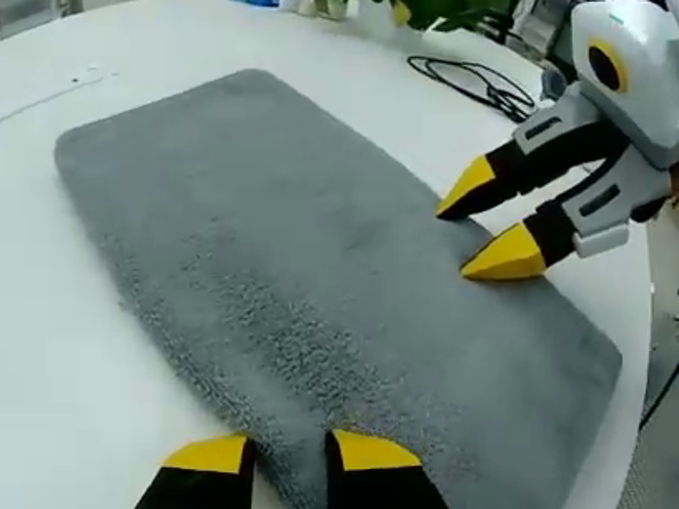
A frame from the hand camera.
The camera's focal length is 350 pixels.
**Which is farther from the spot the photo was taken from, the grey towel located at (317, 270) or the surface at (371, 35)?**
surface at (371, 35)

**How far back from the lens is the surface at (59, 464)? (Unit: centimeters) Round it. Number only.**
8

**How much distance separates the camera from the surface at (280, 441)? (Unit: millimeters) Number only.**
112

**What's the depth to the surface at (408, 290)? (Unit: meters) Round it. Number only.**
0.17

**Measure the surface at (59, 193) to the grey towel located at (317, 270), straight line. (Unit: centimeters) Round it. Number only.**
17

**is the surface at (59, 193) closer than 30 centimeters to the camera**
yes

